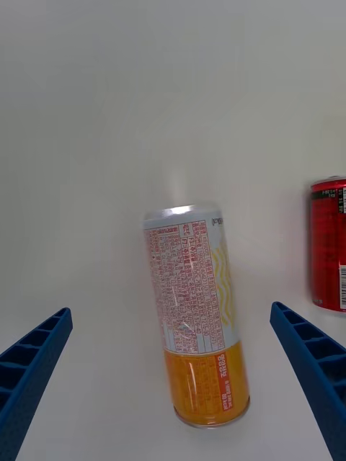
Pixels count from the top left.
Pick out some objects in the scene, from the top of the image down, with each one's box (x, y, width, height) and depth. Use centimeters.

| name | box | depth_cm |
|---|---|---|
| red can | [311, 176, 35, 137] | 21.2 |
| white and orange can | [143, 205, 106, 222] | 16.3 |

